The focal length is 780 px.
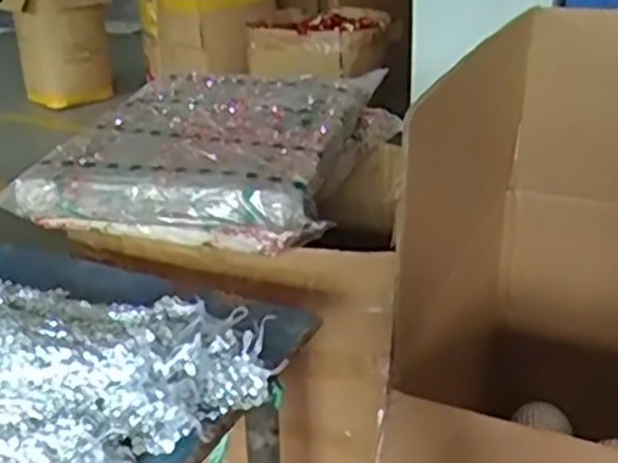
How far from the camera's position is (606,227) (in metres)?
1.355

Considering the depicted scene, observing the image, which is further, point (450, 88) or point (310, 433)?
point (450, 88)

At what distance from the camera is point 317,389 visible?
1096mm

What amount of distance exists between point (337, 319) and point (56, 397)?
1.523 ft

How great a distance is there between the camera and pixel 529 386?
145.2 centimetres

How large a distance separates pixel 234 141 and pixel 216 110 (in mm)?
171

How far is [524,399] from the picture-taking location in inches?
58.08

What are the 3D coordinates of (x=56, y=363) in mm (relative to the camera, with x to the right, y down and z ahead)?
(-220, 115, 690)

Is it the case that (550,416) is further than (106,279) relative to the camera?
Yes

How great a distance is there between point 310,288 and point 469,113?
50.0 centimetres

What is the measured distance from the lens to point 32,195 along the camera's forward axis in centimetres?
96.4

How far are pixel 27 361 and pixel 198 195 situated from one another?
0.289 metres

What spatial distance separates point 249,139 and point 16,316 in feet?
1.326

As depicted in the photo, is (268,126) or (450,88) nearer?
(268,126)

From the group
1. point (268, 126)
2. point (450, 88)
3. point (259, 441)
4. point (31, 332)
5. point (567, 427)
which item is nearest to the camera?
point (31, 332)

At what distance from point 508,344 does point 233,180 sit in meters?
0.733

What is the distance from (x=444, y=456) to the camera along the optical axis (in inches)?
30.66

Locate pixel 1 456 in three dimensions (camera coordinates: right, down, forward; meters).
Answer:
(-0.247, 0.181, 0.637)

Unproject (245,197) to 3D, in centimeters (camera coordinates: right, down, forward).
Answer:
(-7.3, -3.9, 90.3)

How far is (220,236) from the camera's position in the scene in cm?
99.4

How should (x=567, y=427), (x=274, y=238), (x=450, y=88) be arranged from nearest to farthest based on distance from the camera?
1. (x=274, y=238)
2. (x=450, y=88)
3. (x=567, y=427)

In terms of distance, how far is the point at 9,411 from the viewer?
676 millimetres

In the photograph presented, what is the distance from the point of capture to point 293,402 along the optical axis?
3.606 feet
